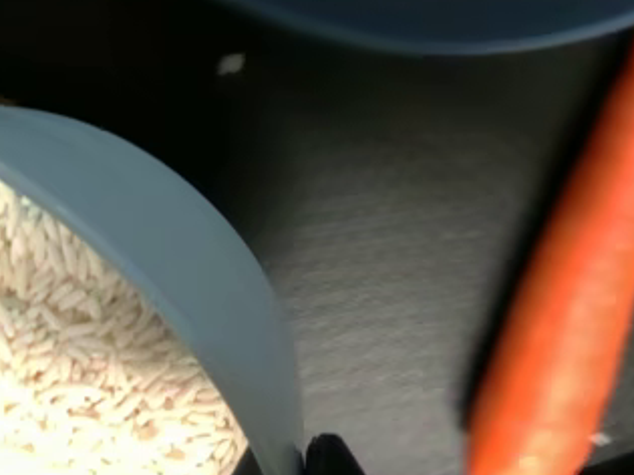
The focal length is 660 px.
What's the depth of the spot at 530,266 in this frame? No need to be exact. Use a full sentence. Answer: The estimated depth of the spot at 530,266 from the camera is 0.18 m.
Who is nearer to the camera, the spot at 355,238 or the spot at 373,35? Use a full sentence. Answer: Of the spot at 355,238 and the spot at 373,35, the shallower in depth is the spot at 373,35.
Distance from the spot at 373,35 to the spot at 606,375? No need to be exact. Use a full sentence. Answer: A string stretched from the spot at 606,375 to the spot at 373,35 would measure 0.10 m.
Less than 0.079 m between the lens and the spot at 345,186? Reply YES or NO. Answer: NO
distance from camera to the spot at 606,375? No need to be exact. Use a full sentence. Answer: The spot at 606,375 has a depth from the camera of 0.17 m.
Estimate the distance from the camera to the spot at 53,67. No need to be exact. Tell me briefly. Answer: The spot at 53,67 sits 0.18 m from the camera.
